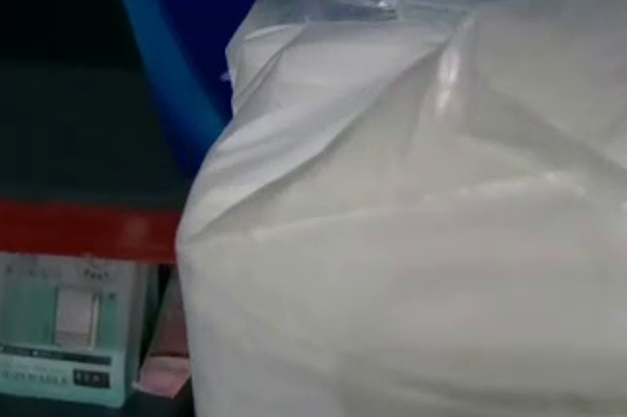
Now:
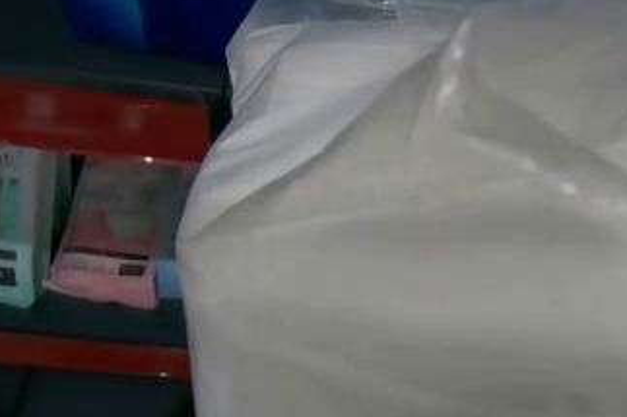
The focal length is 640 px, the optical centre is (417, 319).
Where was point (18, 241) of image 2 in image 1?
[113, 348]
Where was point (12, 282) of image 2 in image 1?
[106, 385]
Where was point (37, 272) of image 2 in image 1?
[128, 375]
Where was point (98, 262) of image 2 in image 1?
[180, 364]
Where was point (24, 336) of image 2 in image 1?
out of view
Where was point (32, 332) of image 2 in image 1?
out of view
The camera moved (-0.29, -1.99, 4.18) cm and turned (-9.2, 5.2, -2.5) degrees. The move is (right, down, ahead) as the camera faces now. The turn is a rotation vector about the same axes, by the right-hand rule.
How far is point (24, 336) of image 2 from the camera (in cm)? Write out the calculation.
Same point in image 1: out of view, so can't triangulate
Depth ≈ 71.5 cm
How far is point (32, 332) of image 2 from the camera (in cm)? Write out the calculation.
Same point in image 1: out of view, so can't triangulate
Depth ≈ 71.7 cm
